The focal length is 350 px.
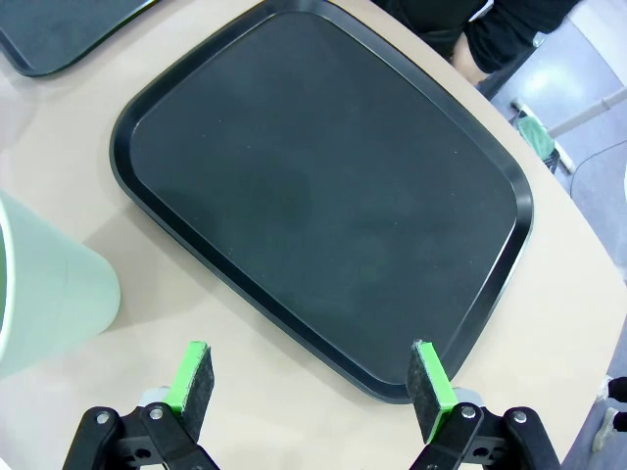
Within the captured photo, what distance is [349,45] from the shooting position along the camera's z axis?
310mm

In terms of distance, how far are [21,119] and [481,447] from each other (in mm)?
393

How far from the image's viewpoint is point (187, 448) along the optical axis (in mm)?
72

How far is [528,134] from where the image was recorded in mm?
1336

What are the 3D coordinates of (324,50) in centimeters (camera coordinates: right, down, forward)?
(0.8, -18.2, 30.3)

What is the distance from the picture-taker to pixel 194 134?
0.263m

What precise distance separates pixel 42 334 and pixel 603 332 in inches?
21.32

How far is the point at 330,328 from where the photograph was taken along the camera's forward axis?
26.2 centimetres

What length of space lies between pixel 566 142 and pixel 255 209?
1996 millimetres

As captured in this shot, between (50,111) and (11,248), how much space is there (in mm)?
238

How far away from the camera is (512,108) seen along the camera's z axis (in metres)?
1.487

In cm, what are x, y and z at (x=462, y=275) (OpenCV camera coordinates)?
(13.0, 3.0, 29.5)

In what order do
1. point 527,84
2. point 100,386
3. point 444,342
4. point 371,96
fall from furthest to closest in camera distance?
point 527,84
point 371,96
point 444,342
point 100,386

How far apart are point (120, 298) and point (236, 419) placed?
0.125m

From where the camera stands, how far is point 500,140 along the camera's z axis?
0.338 metres

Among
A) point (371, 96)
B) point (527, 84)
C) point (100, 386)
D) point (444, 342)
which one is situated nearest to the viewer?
point (100, 386)

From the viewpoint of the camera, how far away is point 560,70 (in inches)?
66.27

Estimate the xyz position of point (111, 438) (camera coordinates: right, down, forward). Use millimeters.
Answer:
(-54, 52, 72)

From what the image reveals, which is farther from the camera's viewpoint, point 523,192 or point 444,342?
point 523,192

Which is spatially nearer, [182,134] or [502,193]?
[182,134]

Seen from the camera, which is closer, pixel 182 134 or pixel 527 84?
pixel 182 134

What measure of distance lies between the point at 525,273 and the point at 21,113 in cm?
52.1

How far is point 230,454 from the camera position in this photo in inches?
9.15
